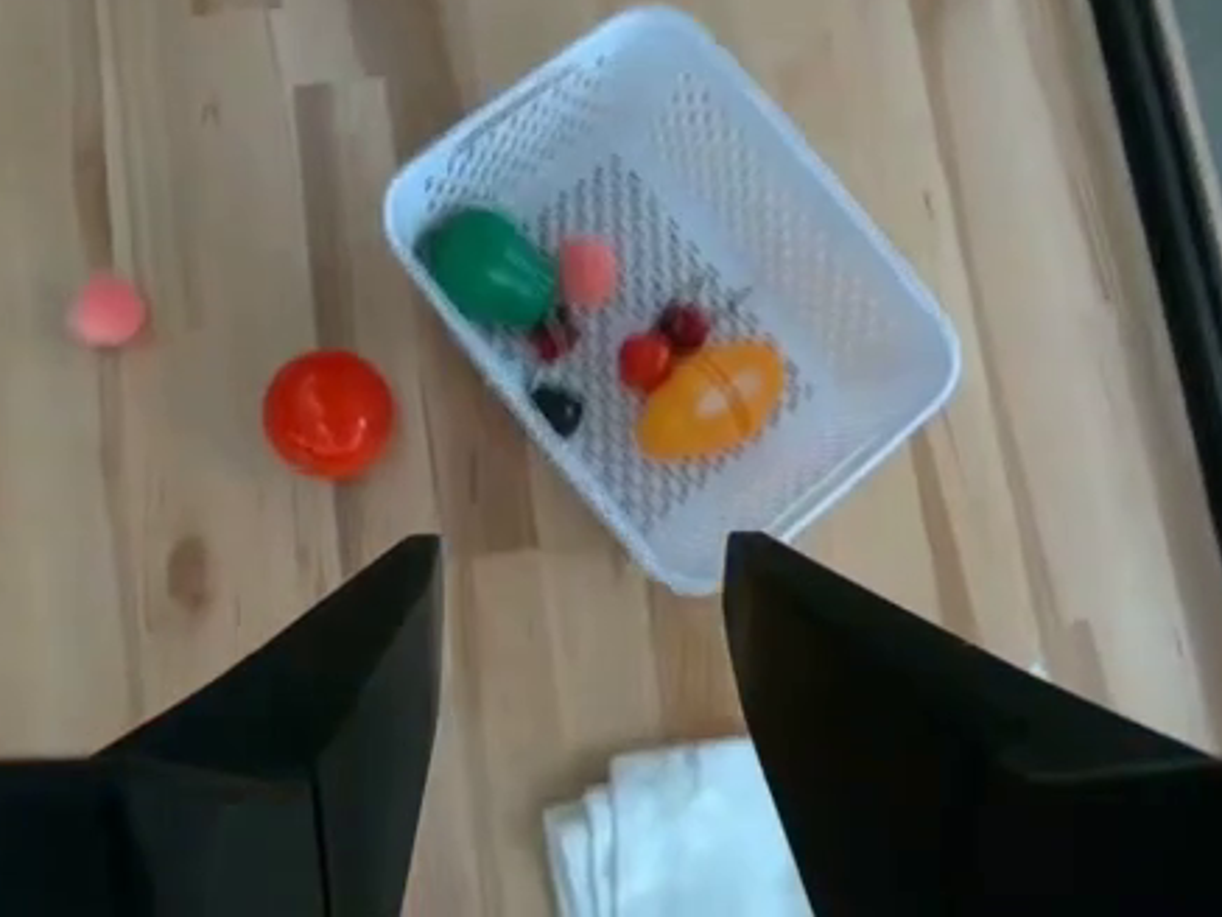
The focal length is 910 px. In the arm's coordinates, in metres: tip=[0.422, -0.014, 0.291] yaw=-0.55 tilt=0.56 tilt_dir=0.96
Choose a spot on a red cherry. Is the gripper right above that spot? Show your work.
Red cherry: at (644, 359)
Spot straight below the gripper: (507, 588)
Gap right in the image ≈ 0.058 m
Gap up in the image ≈ 0.099 m
Image right, in the arm's axes = (cos(yaw), sin(yaw)) = (cos(-0.55), sin(-0.55)) = (0.853, -0.523)
Image up, in the arm's axes = (-sin(yaw), cos(yaw)) = (0.523, 0.853)
Move = gap right × image right + gap up × image up = 0.058 × (0.853, -0.523) + 0.099 × (0.523, 0.853) = (0.101, 0.054) m
Target = tip + move = (0.422, -0.014) + (0.101, 0.054) = (0.523, 0.040) m
Distance to move = √(0.101² + 0.054²) = 0.115 m
Lined up (within 0.02 m)? 0.115 ≥ 0.02, so no
